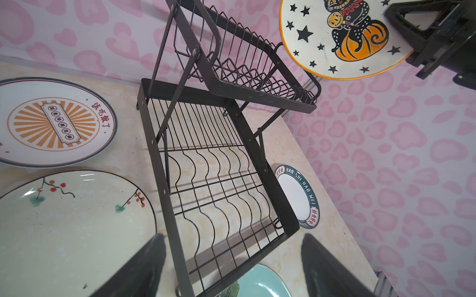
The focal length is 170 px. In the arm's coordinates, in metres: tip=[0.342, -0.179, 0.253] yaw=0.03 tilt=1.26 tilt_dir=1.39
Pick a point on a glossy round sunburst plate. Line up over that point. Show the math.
Glossy round sunburst plate: pixel (58, 127)
Where the gripper would land: (142, 285)
Gap right in the image ≈ -0.205 m
Gap up in the image ≈ 0.199 m
Image right, in the arm's axes = (cos(yaw), sin(yaw)) = (cos(0.03), sin(0.03)) = (1.000, 0.030)
Image up, in the arm's axes = (-sin(yaw), cos(yaw)) = (-0.030, 1.000)
Move = gap right × image right + gap up × image up = -0.205 × (1.000, 0.030) + 0.199 × (-0.030, 1.000) = (-0.211, 0.193) m
Target = tip + move = (0.342, -0.179) + (-0.211, 0.193) = (0.131, 0.014) m
Distance to move = √((-0.211)² + 0.193²) = 0.286 m
Lined up before the move (within 0.02 m)? 0.286 ≥ 0.02, so no
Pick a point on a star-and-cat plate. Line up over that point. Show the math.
Star-and-cat plate: pixel (341, 39)
Where the gripper would land: (142, 285)
Gap right in the image ≈ 0.147 m
Gap up in the image ≈ 0.275 m
Image right, in the arm's axes = (cos(yaw), sin(yaw)) = (cos(0.03), sin(0.03)) = (1.000, 0.030)
Image up, in the arm's axes = (-sin(yaw), cos(yaw)) = (-0.030, 1.000)
Move = gap right × image right + gap up × image up = 0.147 × (1.000, 0.030) + 0.275 × (-0.030, 1.000) = (0.139, 0.279) m
Target = tip + move = (0.342, -0.179) + (0.139, 0.279) = (0.481, 0.100) m
Distance to move = √(0.139² + 0.279²) = 0.312 m
Lined up before the move (within 0.02 m)? 0.312 ≥ 0.02, so no
